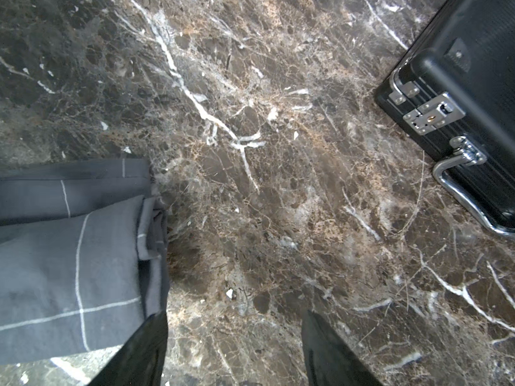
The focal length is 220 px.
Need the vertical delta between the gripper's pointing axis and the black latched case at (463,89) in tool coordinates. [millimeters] Up by 83 millimetres.
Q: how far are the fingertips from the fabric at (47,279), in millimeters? 121 millimetres.
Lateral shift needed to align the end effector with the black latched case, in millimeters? Right by 199 millimetres.
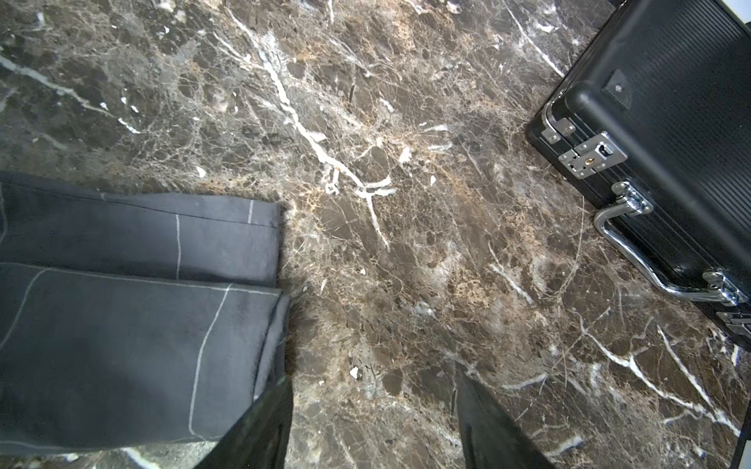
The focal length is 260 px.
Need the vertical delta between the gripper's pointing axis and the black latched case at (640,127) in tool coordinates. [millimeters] Up by 70 millimetres.
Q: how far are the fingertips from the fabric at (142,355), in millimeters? 152 millimetres.
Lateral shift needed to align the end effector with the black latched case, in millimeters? Right by 199 millimetres.
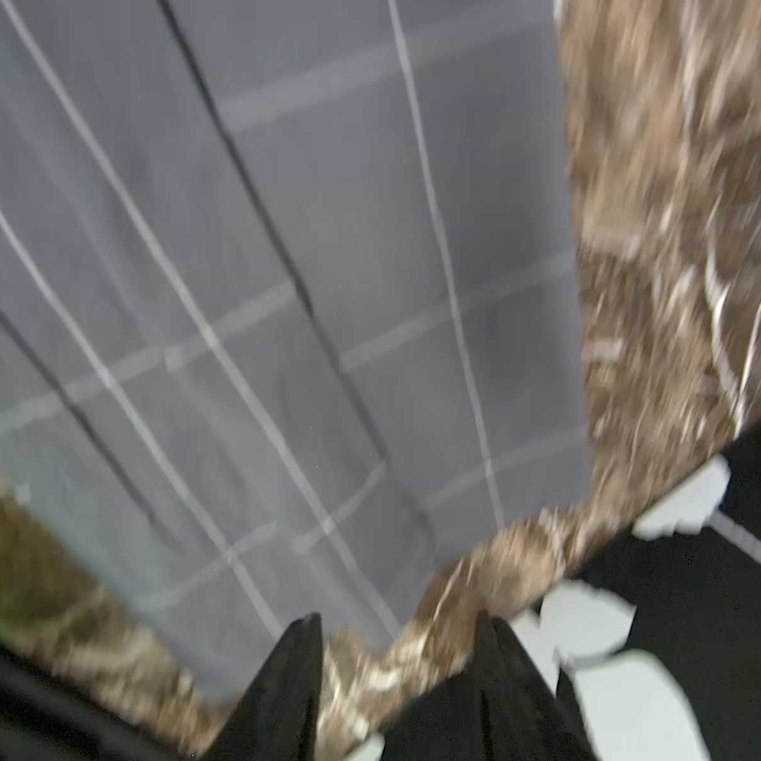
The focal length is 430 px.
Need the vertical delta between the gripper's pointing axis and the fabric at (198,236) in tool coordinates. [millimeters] Up by 67 millimetres.
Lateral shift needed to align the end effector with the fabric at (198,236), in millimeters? Left by 66 millimetres.
